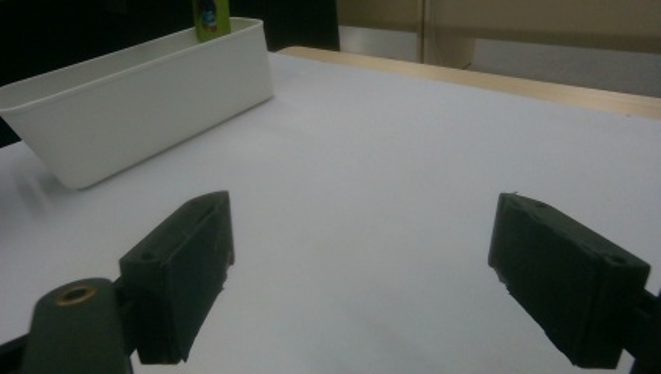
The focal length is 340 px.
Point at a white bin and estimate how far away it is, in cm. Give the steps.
Location: (141, 102)
Opposite edges: (25, 142), (269, 66)
Size in pixels = sqrt((269 - 25)**2 + (142 - 66)**2) = 256 px
Real size ~ 25.8 cm
Depth = focal length * real size / size in pixels = 340 * 25.8 / 256 = 34.3 cm
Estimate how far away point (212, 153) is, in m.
0.366
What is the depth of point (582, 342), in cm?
6.9
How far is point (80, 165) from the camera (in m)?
0.331
